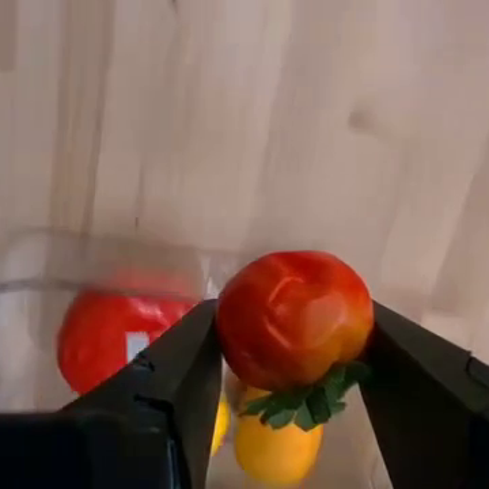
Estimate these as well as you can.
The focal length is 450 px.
> What does the red tomato at (294, 323) measure across (meters)?
0.032 metres
